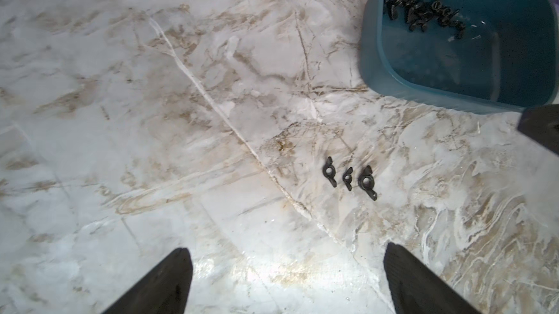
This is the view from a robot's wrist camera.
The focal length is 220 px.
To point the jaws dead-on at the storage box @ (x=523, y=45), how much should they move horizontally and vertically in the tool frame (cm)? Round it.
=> 33 centimetres to the right, then 6 centimetres up
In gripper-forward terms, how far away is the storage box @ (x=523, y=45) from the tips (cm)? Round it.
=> 26 centimetres
